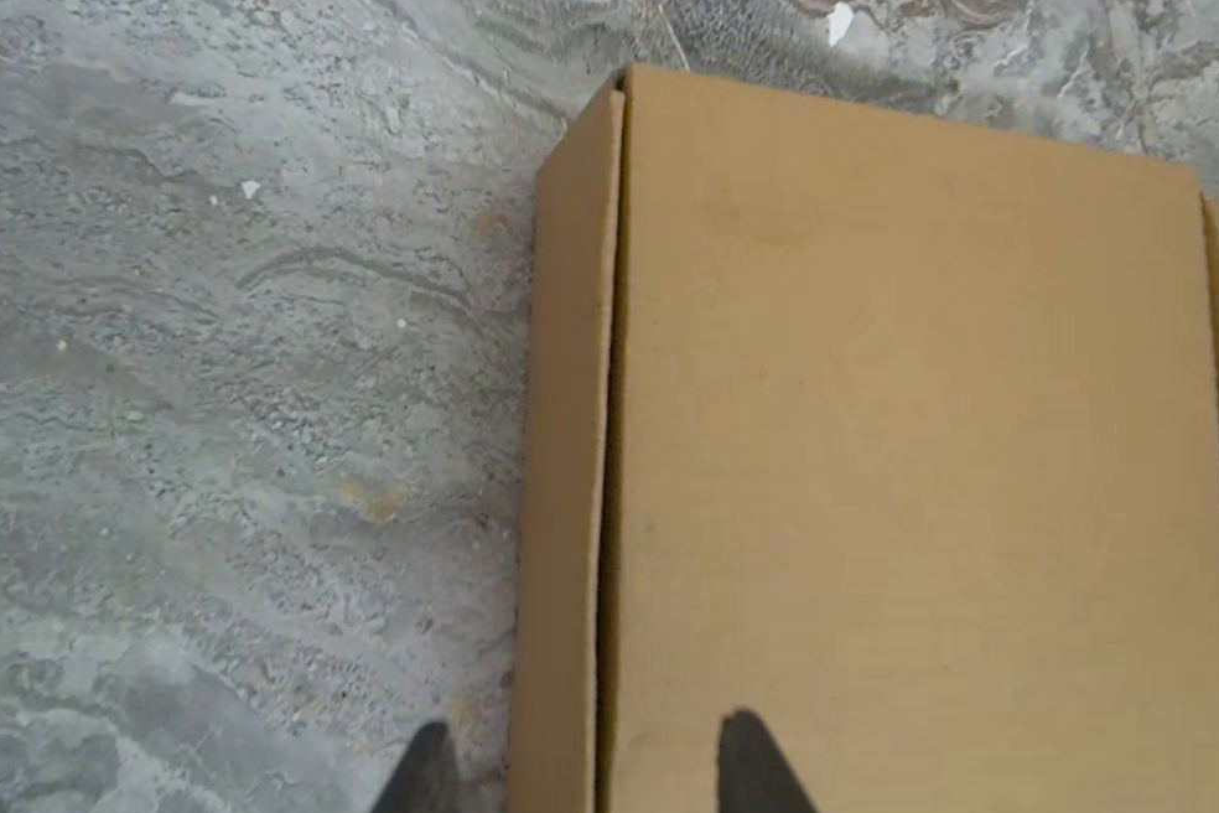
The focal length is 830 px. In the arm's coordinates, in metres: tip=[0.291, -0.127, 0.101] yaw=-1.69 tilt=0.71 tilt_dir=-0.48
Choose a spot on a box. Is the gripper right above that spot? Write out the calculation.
Box: at (887, 490)
Going straight down, the gripper lands at: (453, 626)
Offset right in the picture: about 0.072 m
Offset up in the picture: about 0.027 m
Picture right, in the arm's axes = (cos(yaw), sin(yaw)) = (cos(-1.69), sin(-1.69)) = (-0.119, -0.993)
Picture up, in the arm's axes = (-sin(yaw), cos(yaw)) = (0.993, -0.119)
Move = offset right * picture right + offset up * picture up = 0.072 * (-0.119, -0.993) + 0.027 * (0.993, -0.119) = (0.018, -0.075) m
New position = tip + move = (0.291, -0.127) + (0.018, -0.075) = (0.309, -0.202) m
Distance to move = sqrt(0.018^2 + (-0.075)^2) = 0.077 m
Lined up (within 0.02 m)? 0.077 >= 0.02, so no
